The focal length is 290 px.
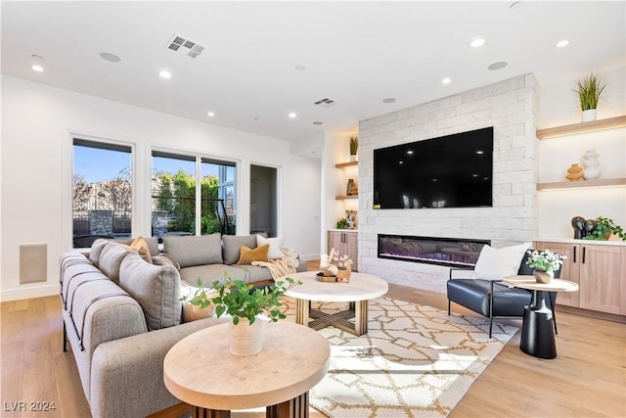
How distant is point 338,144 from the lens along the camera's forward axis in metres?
6.52

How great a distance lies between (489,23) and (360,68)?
4.53 ft

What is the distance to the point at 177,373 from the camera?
1100 millimetres

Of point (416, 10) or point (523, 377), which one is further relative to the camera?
point (416, 10)

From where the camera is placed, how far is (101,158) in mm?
4750

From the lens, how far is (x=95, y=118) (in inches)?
179

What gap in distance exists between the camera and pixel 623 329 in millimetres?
3006

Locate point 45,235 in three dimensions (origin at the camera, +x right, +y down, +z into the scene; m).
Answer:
(-3.84, 0.38, 4.13)

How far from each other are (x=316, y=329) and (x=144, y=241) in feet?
7.77

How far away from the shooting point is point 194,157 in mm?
5758

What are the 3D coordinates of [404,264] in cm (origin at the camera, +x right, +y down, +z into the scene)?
(157, 96, 493)

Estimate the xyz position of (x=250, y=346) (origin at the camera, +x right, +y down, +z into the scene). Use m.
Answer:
(-0.27, 0.59, 1.24)

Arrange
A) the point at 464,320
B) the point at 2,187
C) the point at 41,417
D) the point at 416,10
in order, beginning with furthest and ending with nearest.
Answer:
1. the point at 2,187
2. the point at 464,320
3. the point at 416,10
4. the point at 41,417

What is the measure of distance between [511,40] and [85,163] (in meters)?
6.01

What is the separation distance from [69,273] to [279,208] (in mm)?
4975

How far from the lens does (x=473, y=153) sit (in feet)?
13.8

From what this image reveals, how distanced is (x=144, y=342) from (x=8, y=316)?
3.35 metres

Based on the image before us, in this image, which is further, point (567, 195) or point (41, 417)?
point (567, 195)

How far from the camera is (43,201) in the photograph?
412 centimetres

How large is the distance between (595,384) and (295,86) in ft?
14.0

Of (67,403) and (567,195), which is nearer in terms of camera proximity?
(67,403)

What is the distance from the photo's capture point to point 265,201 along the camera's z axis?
6938 millimetres

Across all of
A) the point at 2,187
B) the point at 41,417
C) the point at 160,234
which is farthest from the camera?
the point at 160,234
